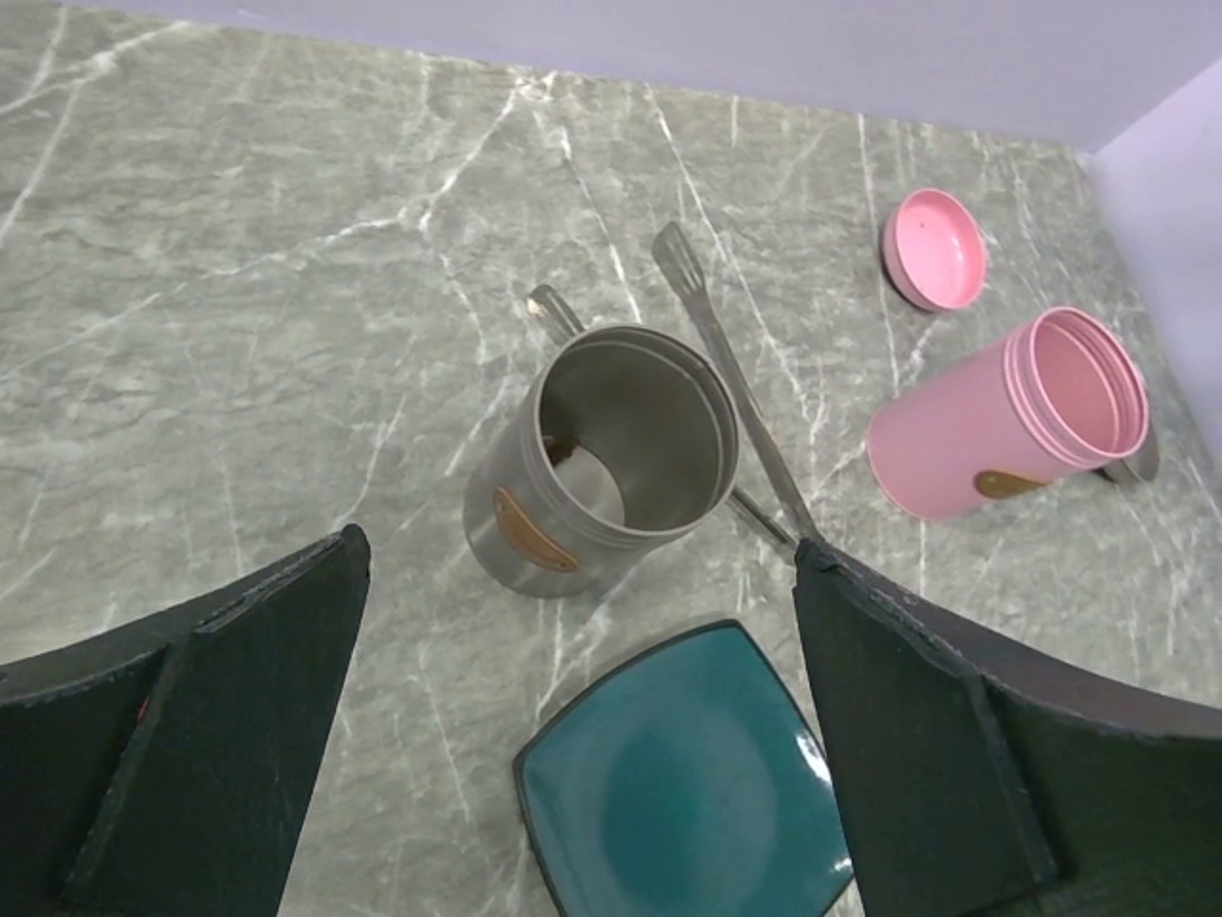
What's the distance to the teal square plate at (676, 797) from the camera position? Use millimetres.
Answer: about 433 millimetres
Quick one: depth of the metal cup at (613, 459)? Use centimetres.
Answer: about 47.1 centimetres
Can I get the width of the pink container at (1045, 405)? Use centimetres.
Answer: about 9.7 centimetres
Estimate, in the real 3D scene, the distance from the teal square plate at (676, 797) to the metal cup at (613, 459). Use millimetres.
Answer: about 204 millimetres
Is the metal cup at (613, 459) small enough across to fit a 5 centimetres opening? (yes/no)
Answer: no
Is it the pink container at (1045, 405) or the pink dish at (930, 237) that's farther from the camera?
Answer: the pink dish
